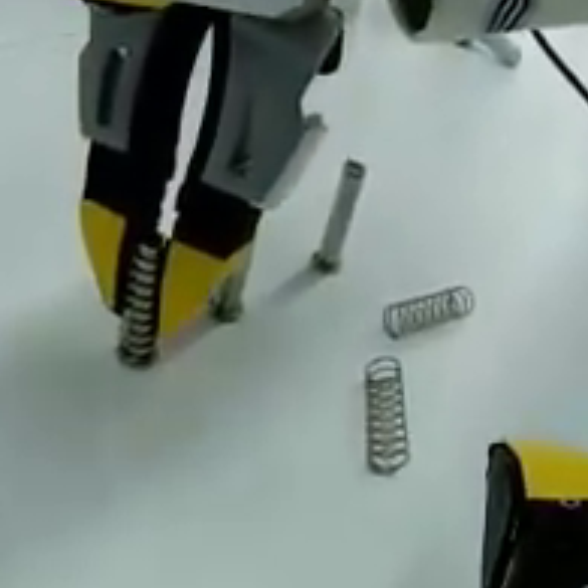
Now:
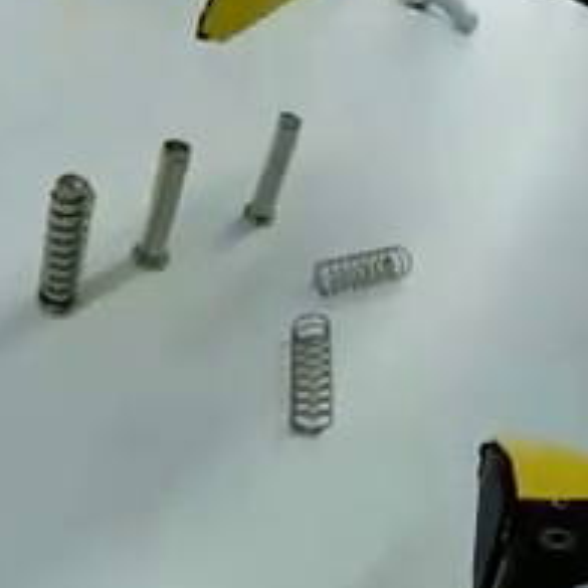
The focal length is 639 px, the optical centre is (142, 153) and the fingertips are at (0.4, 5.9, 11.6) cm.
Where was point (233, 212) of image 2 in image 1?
[302, 261]
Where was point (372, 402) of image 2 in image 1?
[442, 438]
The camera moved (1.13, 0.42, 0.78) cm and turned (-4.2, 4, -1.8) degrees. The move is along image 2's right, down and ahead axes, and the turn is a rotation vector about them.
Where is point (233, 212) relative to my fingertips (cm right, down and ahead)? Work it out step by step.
In image 1: (302, 261)
Lens distortion: too large to triangulate
Depth by eye ≈ 32.4 cm
Right of the camera = (x - centre x) · depth / focal length = (233 - 142) · 32.4 / 639 = 4.6 cm
Down from the camera = (y - centre y) · depth / focal length = (212 - 153) · 32.4 / 639 = 3.0 cm
Offset = (right, down, depth) - fingertips = (4.6, 3.0, 32.4) - (0.4, 5.9, 11.6) = (4.2, -2.9, 20.8) cm
Would closing now pinch that exact spot? no
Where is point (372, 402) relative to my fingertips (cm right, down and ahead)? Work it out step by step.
In image 1: (442, 438)
Lens distortion: too large to triangulate
Depth by eye ≈ 22.6 cm
Right of the camera ≈ 9.0 cm
Down from the camera ≈ 9.8 cm
Offset = (right, down, depth) - fingertips = (9.0, 9.8, 22.6) - (0.4, 5.9, 11.6) = (8.6, 3.9, 11.0) cm
Would closing now pinch that exact spot? no
